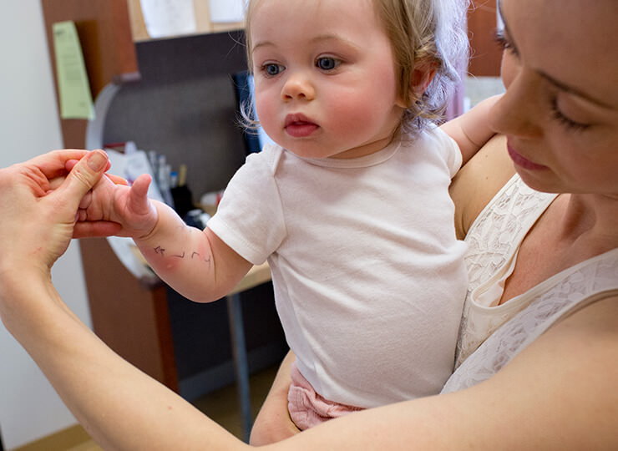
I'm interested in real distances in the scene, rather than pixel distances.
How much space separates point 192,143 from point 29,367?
1.18 metres

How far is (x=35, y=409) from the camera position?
8.79 ft

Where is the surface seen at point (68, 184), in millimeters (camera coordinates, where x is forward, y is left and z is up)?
(827, 316, 54)

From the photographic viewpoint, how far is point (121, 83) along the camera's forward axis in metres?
2.02

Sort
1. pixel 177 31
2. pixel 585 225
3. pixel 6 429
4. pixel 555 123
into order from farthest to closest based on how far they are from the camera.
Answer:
pixel 6 429, pixel 177 31, pixel 585 225, pixel 555 123

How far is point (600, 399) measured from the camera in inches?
24.2

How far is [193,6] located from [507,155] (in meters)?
1.48

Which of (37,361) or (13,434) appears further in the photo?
(13,434)

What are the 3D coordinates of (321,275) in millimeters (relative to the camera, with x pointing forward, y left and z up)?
(941, -18, -74)

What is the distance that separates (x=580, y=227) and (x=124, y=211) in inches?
24.7

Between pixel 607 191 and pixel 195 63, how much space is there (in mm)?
2443

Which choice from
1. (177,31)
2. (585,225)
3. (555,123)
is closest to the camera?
(555,123)

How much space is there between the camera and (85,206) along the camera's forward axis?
0.86 metres

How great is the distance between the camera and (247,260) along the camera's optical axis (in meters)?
0.97

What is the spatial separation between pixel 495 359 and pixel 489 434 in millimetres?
174

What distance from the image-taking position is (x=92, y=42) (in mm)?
2096

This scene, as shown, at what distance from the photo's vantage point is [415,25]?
36.6 inches

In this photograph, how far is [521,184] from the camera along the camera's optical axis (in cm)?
100

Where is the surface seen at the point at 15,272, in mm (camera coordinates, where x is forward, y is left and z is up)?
(732, 341, -55)

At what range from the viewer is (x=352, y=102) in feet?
2.88

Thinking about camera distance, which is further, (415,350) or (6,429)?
(6,429)

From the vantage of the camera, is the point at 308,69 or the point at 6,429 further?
the point at 6,429

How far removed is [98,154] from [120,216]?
9 centimetres
